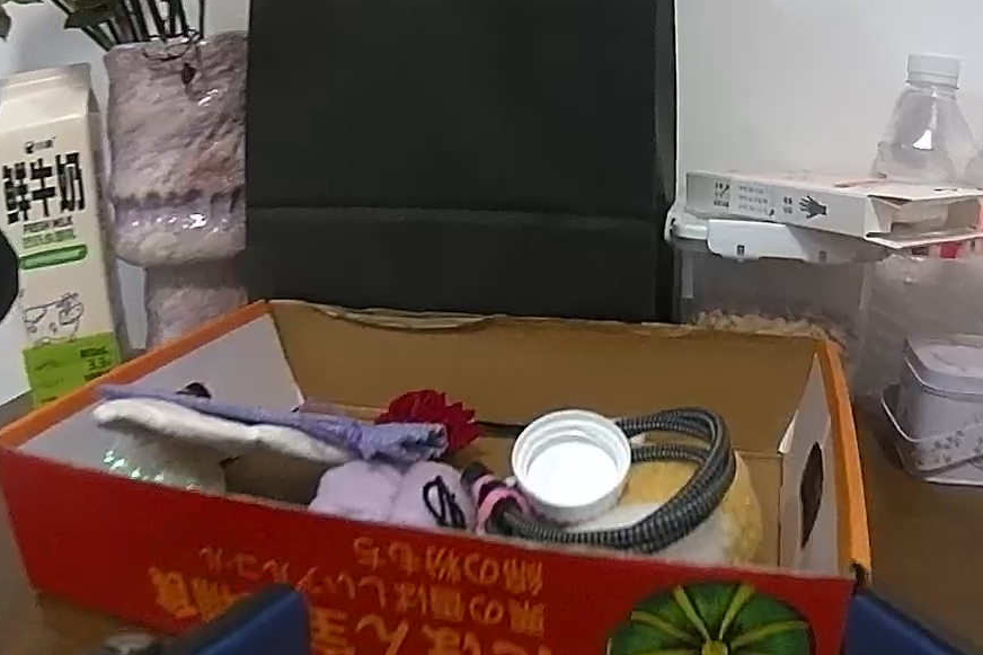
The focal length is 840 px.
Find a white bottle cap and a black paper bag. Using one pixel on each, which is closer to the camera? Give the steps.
White bottle cap: at (570, 465), depth: about 29.0 cm
Black paper bag: at (459, 79), depth: about 42.8 cm
Comparison: 29.0 < 42.8
Closer to the camera: white bottle cap
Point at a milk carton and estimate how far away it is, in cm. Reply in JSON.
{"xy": [52, 231], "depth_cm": 46.5}
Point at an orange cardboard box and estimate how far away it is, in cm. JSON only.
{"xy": [423, 605], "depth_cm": 24.5}
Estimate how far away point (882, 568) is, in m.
0.342
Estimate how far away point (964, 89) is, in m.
0.468
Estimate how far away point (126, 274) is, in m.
0.540
